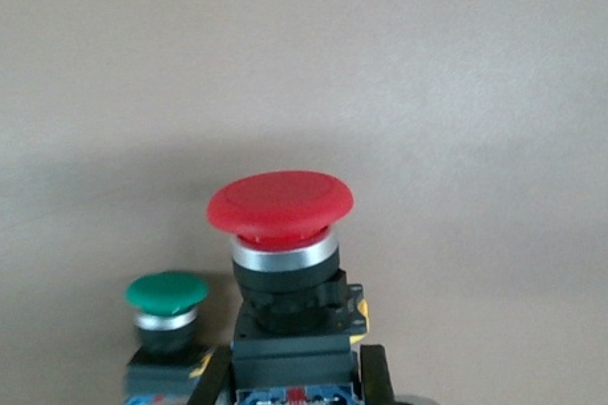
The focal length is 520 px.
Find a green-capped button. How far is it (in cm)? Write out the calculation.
Pixel: (167, 292)
Edge pixels: (126, 293), (207, 293)
Size in the image = 207 - 126 = 81 px
Actual size ~ 3.8 cm
Depth = focal length * actual size / size in the image = 520 * 3.8 / 81 = 24.4 cm
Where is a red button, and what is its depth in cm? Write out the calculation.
Pixel: (278, 210)
Edge pixels: (207, 211), (349, 211)
Size in the image = 349 - 207 = 142 px
Actual size ~ 3.9 cm
Depth = focal length * actual size / size in the image = 520 * 3.9 / 142 = 14.3 cm
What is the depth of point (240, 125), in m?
0.265
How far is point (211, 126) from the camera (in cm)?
26.5
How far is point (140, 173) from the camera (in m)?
0.267
